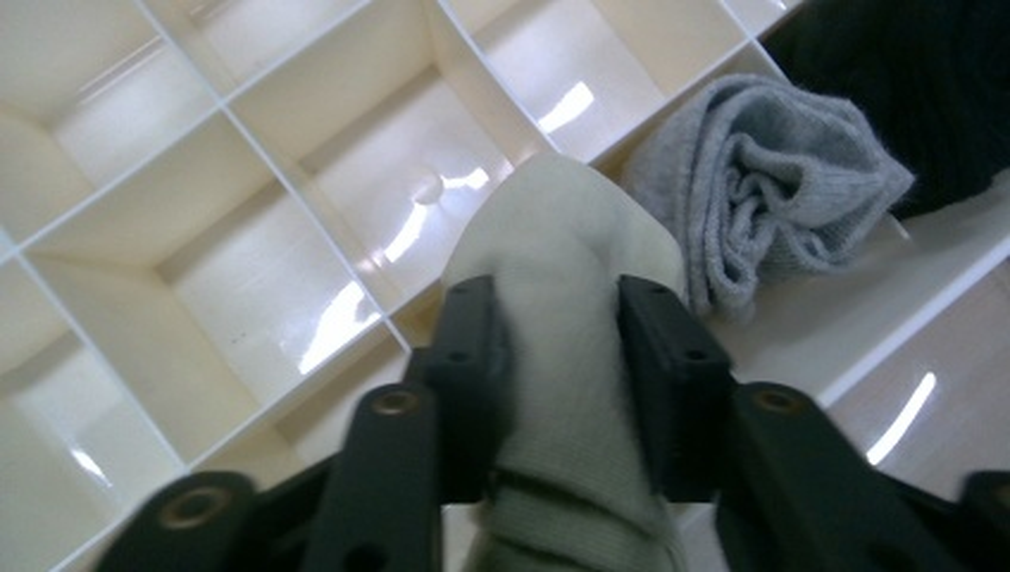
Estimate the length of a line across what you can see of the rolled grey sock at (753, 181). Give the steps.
Real size ≈ 4.9 cm
Edges: (689, 102), (826, 271)
Size in pixels = √((826 - 689)² + (271 - 102)²) = 218 px
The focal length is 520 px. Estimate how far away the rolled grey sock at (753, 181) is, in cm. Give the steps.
Distance = focal length × real size / size in pixels = 520 × 4.9 / 218 = 11.7 cm
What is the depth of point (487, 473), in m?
0.075
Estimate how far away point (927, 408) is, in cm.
17.5
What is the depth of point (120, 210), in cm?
12.7
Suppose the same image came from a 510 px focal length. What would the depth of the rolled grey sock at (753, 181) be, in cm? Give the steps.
Distance = focal length × real size / size in pixels = 510 × 4.9 / 218 = 11.5 cm
